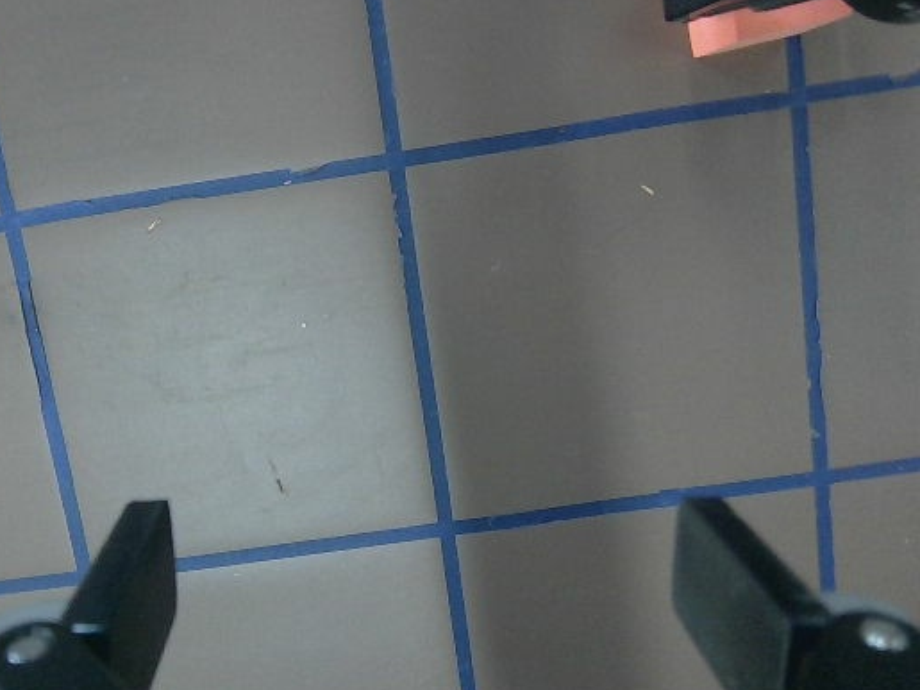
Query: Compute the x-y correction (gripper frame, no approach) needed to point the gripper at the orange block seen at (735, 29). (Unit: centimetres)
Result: Right: 18 centimetres, up: 13 centimetres
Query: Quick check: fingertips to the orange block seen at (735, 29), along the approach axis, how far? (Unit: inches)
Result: Roughly 12 inches
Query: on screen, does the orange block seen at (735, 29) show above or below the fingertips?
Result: Above
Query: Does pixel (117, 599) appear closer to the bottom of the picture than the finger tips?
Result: Yes
